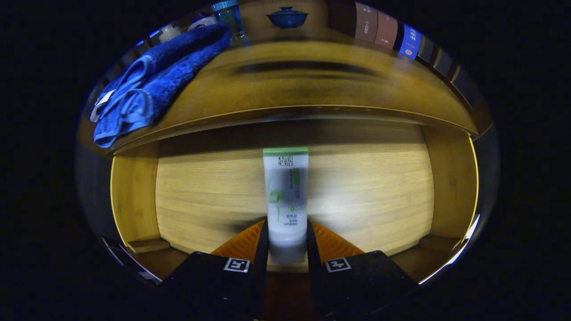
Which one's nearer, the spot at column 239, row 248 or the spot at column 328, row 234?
the spot at column 239, row 248

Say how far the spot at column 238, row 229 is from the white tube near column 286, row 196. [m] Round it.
0.09 metres

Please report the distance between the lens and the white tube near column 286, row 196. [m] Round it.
0.12 metres

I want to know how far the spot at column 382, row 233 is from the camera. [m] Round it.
0.14 metres

